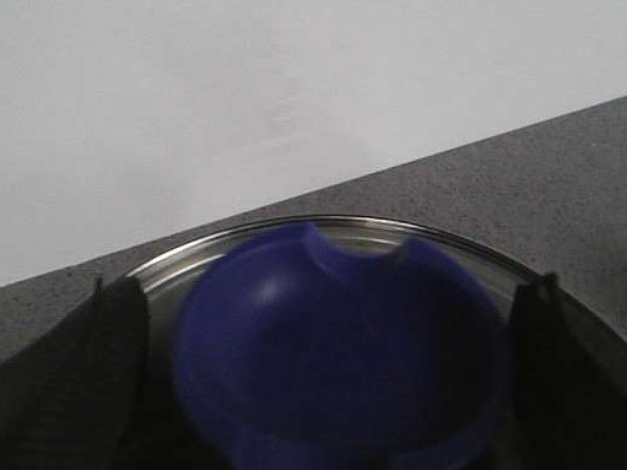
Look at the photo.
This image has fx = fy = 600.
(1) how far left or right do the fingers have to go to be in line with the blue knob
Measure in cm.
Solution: 0.1 cm to the left
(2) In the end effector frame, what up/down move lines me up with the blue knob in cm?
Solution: 0.4 cm down
